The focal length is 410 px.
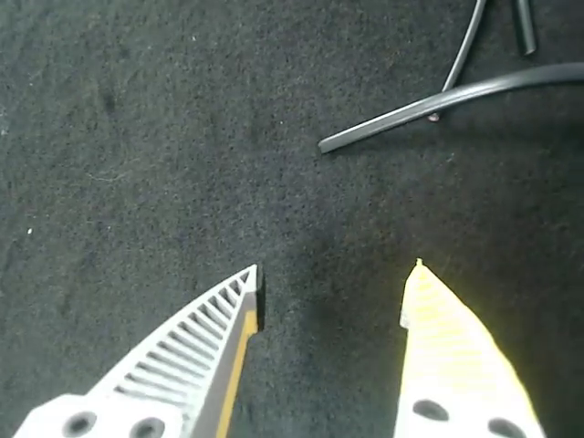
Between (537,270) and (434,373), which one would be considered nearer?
(434,373)

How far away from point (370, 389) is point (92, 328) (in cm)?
10.4

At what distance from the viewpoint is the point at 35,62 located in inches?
6.98

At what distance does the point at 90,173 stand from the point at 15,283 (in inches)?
2.22

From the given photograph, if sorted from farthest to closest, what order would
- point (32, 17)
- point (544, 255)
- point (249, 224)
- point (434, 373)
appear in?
1. point (32, 17)
2. point (249, 224)
3. point (544, 255)
4. point (434, 373)

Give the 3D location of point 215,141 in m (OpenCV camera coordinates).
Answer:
(-0.024, -0.026, 0.150)

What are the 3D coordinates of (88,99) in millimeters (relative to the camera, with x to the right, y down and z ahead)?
(-78, -46, 168)

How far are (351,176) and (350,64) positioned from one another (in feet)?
0.124

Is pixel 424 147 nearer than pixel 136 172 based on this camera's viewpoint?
Yes

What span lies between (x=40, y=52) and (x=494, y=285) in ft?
0.641

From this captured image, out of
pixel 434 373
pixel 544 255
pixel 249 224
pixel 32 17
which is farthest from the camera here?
pixel 32 17

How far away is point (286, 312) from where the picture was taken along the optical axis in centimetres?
13.8

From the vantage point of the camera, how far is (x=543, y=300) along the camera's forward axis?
11.7 cm

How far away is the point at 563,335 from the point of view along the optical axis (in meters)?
0.115

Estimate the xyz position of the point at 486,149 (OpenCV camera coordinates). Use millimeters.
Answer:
(61, -19, 125)

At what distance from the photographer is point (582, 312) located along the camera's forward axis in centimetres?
11.5

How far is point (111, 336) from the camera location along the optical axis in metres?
0.156

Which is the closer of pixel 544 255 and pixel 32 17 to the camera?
pixel 544 255

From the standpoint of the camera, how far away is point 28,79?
178mm

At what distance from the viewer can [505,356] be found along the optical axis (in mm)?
119

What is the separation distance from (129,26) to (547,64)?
0.486 ft

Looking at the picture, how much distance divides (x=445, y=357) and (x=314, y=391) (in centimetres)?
6.4

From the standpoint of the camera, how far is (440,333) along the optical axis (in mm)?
87
